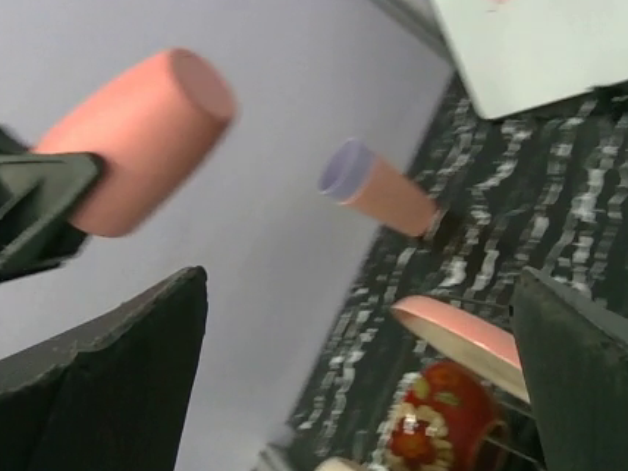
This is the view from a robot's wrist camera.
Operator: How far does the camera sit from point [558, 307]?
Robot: It's 10.8 cm away.
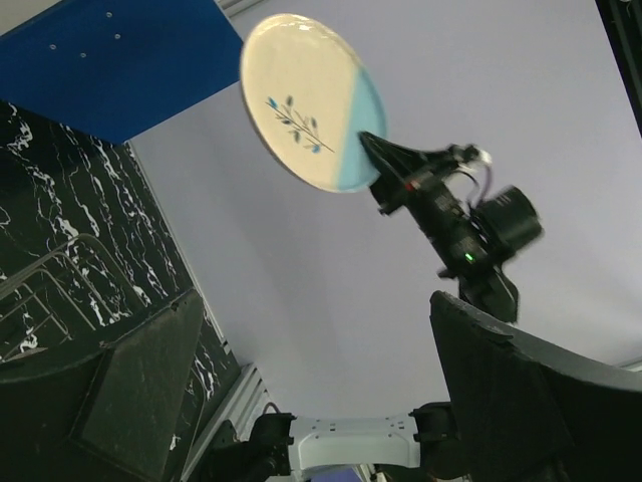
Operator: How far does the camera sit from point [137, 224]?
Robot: It's 70.4 cm away.
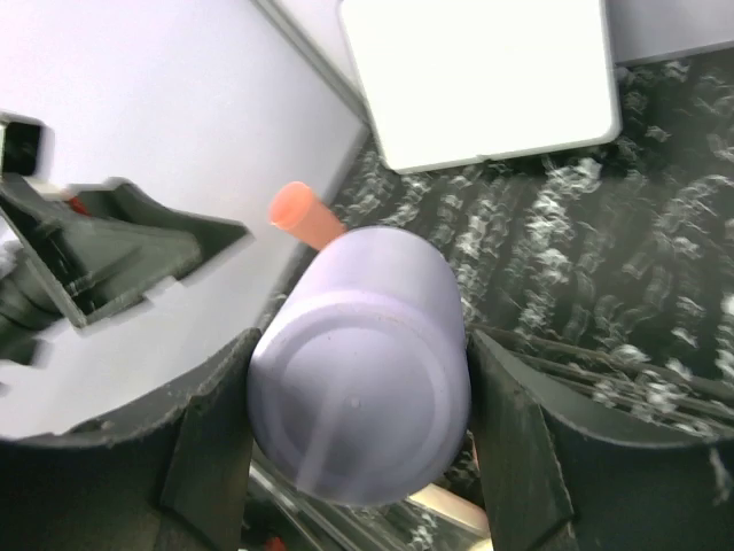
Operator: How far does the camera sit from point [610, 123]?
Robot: It's 52.4 cm away.
